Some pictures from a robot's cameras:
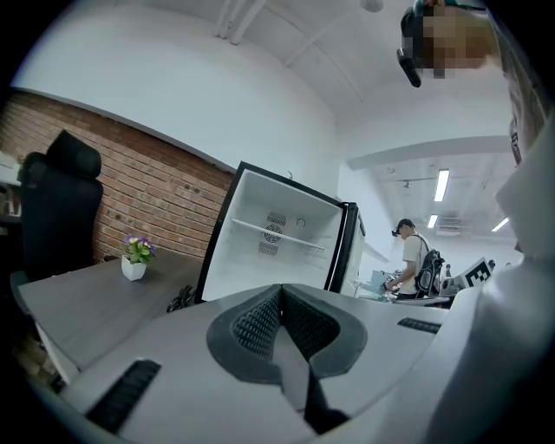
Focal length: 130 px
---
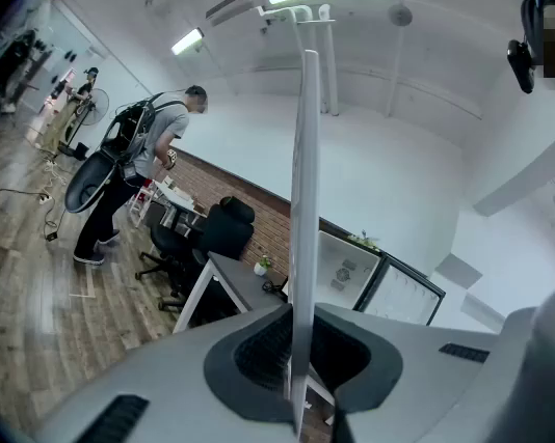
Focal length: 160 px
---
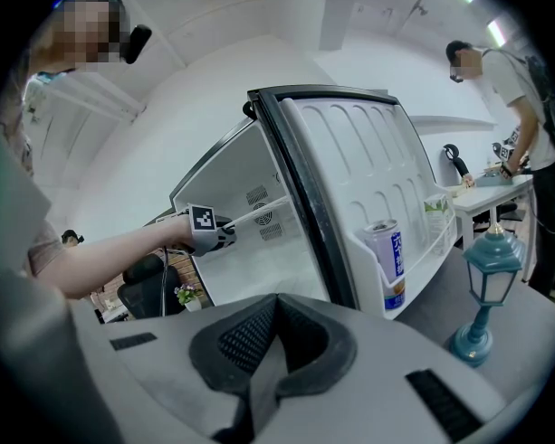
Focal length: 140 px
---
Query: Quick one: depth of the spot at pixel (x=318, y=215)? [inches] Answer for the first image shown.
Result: 21.4 in
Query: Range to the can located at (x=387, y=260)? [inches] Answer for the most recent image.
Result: 5.5 in
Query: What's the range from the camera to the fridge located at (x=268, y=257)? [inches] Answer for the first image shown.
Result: 22.7 in
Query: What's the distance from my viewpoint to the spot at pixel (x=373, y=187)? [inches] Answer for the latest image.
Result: 7.8 in
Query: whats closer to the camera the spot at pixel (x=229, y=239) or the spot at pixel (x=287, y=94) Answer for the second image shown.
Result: the spot at pixel (x=229, y=239)
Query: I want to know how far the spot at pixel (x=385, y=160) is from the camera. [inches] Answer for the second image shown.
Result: 53.4 in
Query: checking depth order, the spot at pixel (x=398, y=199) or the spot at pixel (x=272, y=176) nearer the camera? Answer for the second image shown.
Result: the spot at pixel (x=398, y=199)
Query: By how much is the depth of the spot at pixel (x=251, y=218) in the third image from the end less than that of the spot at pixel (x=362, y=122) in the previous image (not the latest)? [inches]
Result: 40.6 in
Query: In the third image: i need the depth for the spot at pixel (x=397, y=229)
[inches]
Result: 5.5 in
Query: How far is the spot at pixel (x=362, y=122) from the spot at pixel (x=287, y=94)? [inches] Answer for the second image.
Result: 55.2 in
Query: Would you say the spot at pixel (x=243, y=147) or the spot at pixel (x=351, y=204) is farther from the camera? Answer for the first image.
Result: the spot at pixel (x=243, y=147)
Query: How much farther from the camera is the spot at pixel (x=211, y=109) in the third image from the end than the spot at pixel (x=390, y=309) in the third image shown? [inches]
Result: 21.8 in
